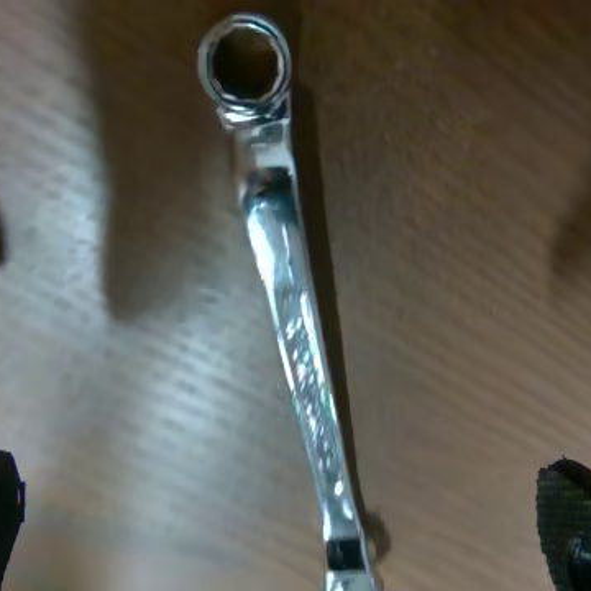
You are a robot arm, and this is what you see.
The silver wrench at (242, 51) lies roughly 7.6 cm from the fingertips.
